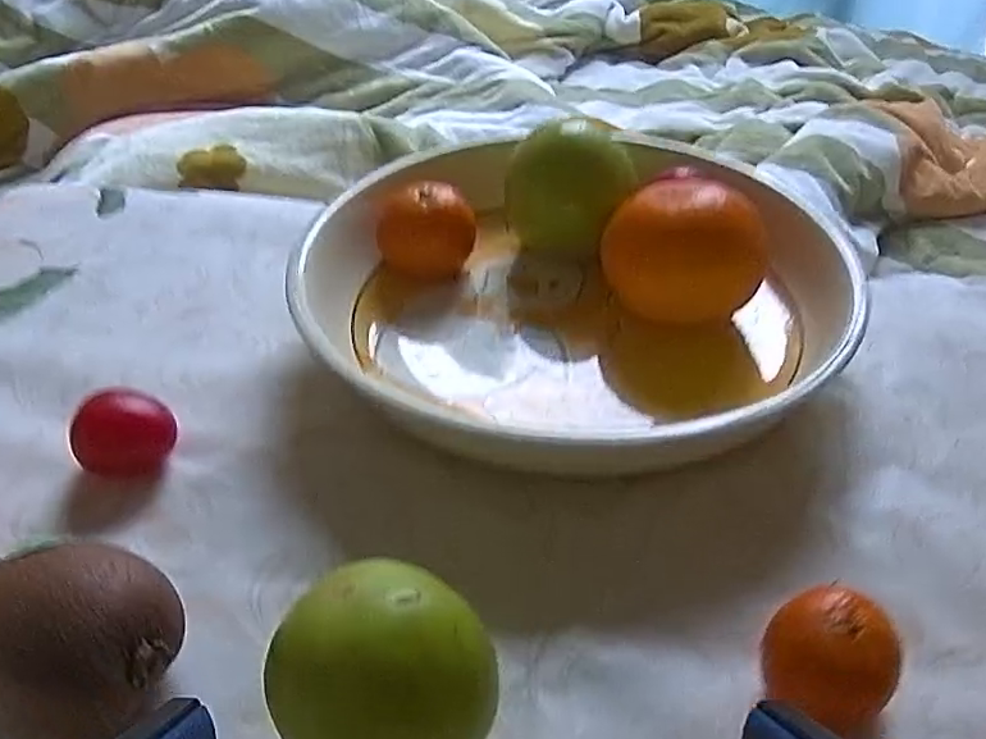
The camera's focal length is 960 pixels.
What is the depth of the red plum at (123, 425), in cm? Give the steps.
Physical span ~ 2.9 cm
Endpoints: (115, 480), (130, 388)
Apparent span = sqrt((130 - 115)**2 + (480 - 388)**2) = 93 px
Depth = focal length * physical span / apparent span = 960 * 2.9 / 93 = 29.9 cm
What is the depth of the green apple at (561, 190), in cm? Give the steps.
Physical span ~ 5.4 cm
Endpoints: (524, 253), (598, 128)
Apparent span = sqrt((598 - 524)**2 + (253 - 128)**2) = 145 px
Depth = focal length * physical span / apparent span = 960 * 5.4 / 145 = 35.8 cm
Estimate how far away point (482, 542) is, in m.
0.266
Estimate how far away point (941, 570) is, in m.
0.250
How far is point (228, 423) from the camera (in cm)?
30.6
